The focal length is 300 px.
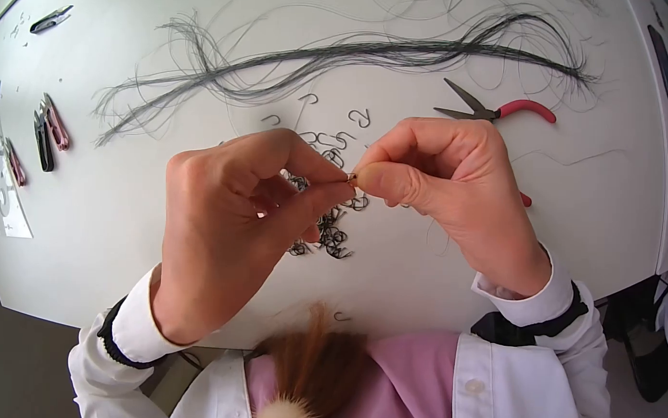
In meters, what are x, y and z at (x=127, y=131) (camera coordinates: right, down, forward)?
(-0.192, -0.078, 0.225)

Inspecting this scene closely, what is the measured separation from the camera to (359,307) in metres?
0.25

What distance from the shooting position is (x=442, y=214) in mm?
139

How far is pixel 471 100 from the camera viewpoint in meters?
0.22

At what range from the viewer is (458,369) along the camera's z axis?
17.1 cm

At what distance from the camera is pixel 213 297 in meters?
0.12

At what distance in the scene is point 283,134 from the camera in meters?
0.12

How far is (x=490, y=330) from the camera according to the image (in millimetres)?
216

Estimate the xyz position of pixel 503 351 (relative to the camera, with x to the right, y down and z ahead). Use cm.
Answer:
(12.5, 9.8, 17.0)

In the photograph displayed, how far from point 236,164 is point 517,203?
135 millimetres

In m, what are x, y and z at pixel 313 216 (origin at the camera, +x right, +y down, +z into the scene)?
(-0.009, 0.003, 0.140)

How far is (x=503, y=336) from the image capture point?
0.21 meters

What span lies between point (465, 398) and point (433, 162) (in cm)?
14.8

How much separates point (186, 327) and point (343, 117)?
0.18m

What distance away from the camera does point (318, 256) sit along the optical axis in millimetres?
243
